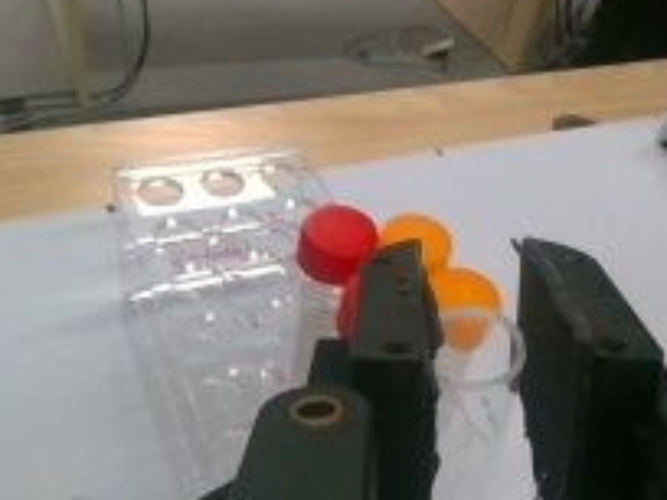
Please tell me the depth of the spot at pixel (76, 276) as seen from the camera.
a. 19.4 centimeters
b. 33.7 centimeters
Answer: b. 33.7 centimeters
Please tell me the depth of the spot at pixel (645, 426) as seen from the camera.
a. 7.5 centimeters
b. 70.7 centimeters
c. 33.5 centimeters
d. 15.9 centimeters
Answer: a. 7.5 centimeters
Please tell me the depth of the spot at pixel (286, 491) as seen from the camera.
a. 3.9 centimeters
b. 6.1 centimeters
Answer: b. 6.1 centimeters
